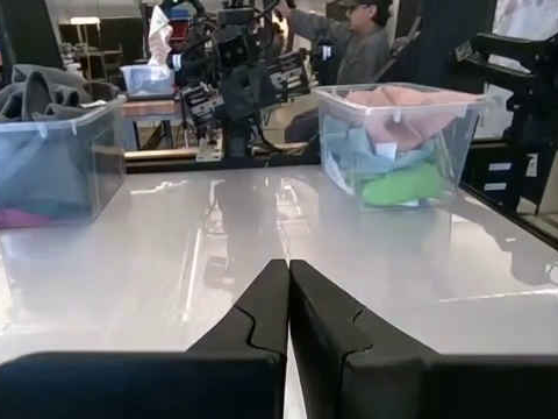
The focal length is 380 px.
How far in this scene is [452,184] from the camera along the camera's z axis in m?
0.561

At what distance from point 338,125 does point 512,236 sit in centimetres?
28.3

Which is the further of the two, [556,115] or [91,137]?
[556,115]

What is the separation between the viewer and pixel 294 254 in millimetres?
451

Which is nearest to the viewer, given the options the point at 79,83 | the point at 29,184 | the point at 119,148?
the point at 29,184

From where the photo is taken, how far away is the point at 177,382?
33mm

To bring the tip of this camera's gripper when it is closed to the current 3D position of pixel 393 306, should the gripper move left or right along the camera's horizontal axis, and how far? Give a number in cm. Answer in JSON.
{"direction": "right", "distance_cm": 10.4}

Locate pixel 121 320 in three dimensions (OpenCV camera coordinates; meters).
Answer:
(-0.149, 0.105, 0.345)

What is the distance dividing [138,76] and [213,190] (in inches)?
63.80

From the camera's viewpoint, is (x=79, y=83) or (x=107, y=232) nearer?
(x=107, y=232)

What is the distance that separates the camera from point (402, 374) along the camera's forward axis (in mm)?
43

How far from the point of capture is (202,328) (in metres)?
0.335

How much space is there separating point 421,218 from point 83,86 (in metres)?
0.560

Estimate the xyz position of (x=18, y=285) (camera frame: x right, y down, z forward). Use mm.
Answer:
(-289, 84, 396)

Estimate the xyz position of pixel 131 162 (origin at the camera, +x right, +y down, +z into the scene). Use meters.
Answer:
(-0.310, -0.099, 0.777)

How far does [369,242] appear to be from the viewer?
18.65 inches

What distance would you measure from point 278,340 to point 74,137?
0.511m

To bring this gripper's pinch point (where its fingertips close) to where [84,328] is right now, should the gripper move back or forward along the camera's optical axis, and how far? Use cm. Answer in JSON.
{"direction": "forward", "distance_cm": 22.4}

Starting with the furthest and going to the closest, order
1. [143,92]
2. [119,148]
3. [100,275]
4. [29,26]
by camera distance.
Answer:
[29,26] → [143,92] → [119,148] → [100,275]

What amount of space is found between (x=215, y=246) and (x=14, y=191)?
0.302 metres

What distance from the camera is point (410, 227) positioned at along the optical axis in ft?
1.681

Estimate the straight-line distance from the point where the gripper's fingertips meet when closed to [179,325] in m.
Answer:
0.262

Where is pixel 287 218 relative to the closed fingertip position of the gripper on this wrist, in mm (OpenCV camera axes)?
(8, -7, 434)

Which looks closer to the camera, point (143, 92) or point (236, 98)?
point (236, 98)

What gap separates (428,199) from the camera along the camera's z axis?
0.578 m

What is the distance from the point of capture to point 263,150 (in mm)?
791

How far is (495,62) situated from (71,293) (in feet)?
3.007
